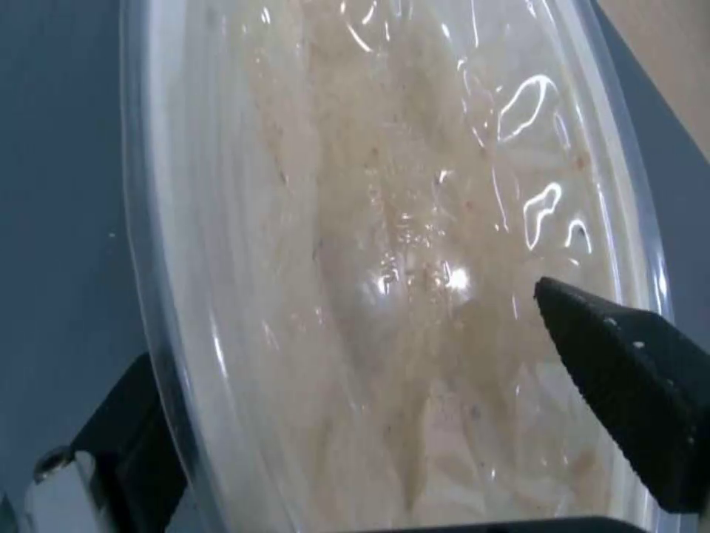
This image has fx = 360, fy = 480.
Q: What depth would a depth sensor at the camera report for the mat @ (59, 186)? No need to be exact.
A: About 97 mm.
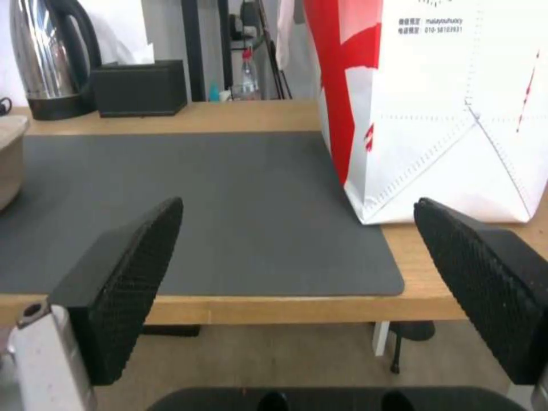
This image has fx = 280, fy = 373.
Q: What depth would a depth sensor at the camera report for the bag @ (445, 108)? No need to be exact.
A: About 264 mm.
